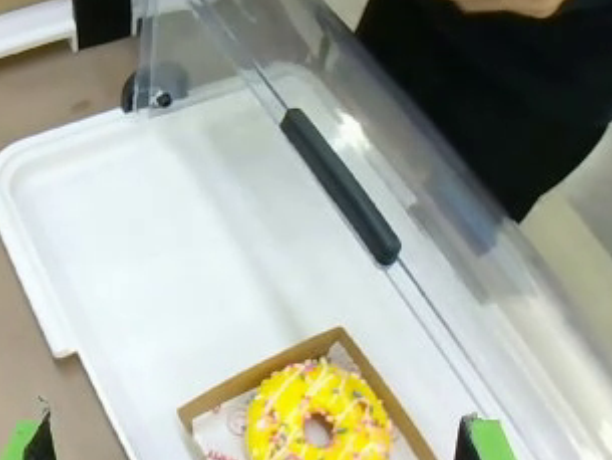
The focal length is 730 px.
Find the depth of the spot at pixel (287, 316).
The depth is 20 inches.

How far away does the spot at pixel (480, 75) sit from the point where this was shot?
It's roughly 26 inches from the lens.

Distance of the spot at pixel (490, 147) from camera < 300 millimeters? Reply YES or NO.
NO

